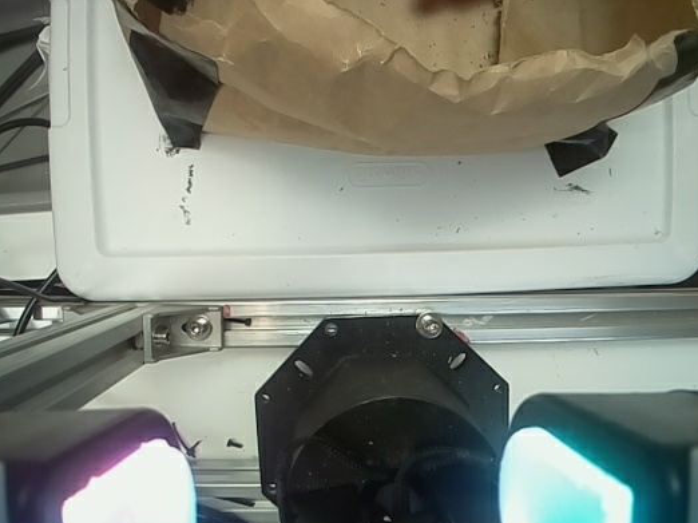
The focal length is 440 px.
Input: Compute the depth of pixel (444, 349) in camera coordinates.
Output: approximately 0.254 m
Input: Tell me if pixel (415, 229) is nearer to the camera than 0.5 m. True or false?
Output: true
Input: Where along the depth axis is pixel (361, 191), counting from the camera?
Output: approximately 0.272 m
Input: Where along the depth axis is pixel (562, 309), counting from the camera?
Output: approximately 0.273 m
Input: Give an estimate of the distance between pixel (361, 191) and pixel (415, 229).
Output: approximately 0.040 m
